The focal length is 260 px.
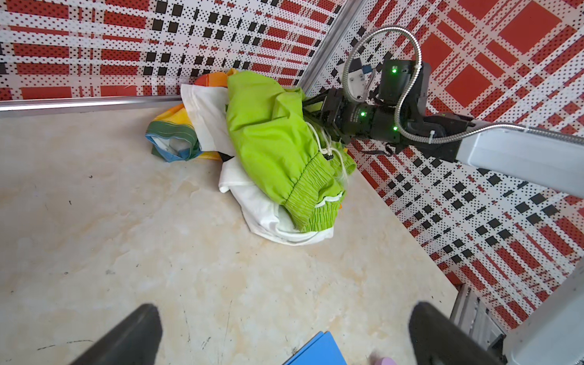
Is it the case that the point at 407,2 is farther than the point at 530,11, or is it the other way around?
the point at 407,2

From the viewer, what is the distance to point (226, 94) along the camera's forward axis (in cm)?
52.0

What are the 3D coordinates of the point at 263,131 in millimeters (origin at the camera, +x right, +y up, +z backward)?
(-46, 78, -420)

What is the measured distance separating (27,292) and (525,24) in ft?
3.025

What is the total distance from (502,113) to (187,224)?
70.5 cm

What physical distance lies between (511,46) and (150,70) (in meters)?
0.778

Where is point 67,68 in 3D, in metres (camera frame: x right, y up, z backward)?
(-0.396, 0.188, -0.438)

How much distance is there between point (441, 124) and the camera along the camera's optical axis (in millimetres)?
384

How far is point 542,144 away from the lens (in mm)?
331

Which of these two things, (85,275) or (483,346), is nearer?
(85,275)

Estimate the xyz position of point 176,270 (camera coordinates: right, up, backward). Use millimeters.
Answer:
(-169, -119, -383)

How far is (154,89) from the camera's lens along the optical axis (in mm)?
576

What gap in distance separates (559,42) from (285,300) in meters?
0.700

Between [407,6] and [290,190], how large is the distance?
574mm

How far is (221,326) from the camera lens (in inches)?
14.73

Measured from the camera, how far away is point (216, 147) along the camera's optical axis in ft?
1.680

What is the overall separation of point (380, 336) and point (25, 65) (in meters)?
0.744

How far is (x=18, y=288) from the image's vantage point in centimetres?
28.8

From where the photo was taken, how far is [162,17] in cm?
46.9

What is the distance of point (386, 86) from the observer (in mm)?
413

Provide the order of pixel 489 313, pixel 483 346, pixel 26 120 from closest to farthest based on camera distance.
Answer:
pixel 26 120 < pixel 483 346 < pixel 489 313

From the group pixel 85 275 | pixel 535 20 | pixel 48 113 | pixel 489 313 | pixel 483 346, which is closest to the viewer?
pixel 85 275

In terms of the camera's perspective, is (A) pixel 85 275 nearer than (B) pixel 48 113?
Yes
